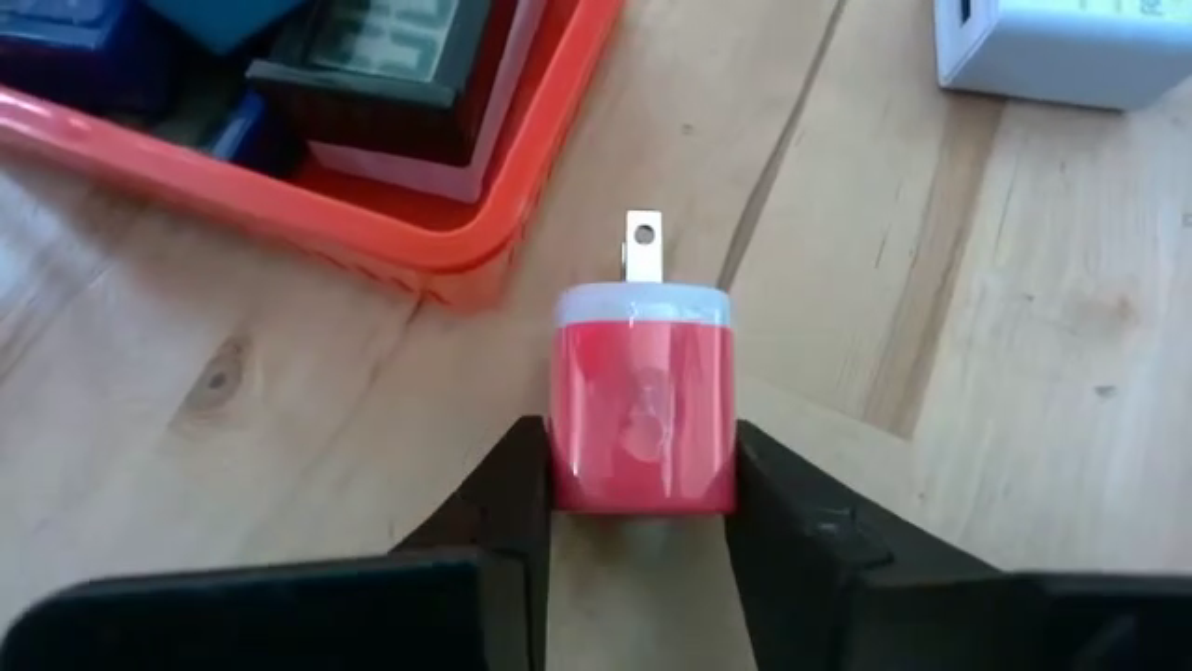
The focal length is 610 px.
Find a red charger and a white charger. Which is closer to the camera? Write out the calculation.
Red charger: at (643, 412), depth ≈ 9.0 cm
White charger: at (1077, 53), depth ≈ 12.8 cm
Comparison: 9.0 < 12.8
Answer: red charger
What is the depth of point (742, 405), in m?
0.117
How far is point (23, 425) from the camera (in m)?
0.111
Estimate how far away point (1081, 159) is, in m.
0.138
